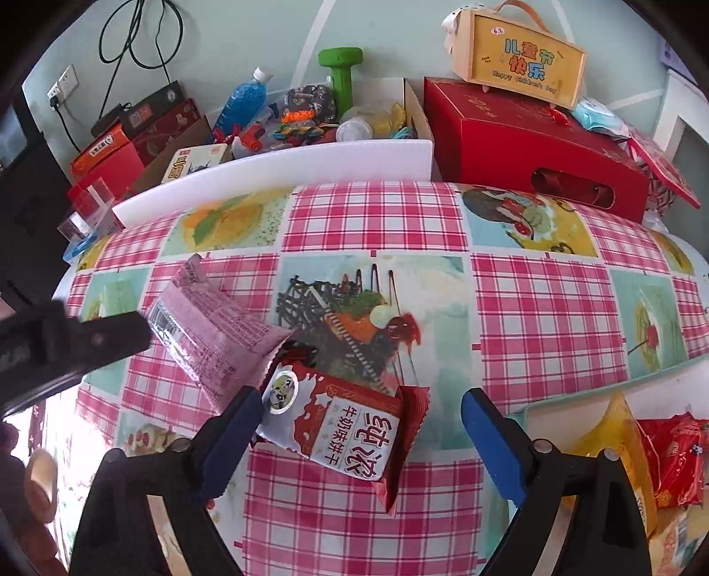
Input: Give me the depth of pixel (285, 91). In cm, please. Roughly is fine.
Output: 36 cm from the camera.
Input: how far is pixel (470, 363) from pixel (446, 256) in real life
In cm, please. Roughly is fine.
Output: Looks like 7 cm.
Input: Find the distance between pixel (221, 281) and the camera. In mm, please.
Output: Looks like 173 mm.
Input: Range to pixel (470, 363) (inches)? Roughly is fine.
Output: Maybe 6 in.
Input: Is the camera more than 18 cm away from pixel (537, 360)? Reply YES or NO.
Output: NO
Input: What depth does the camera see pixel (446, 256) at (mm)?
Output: Close to 165 mm.
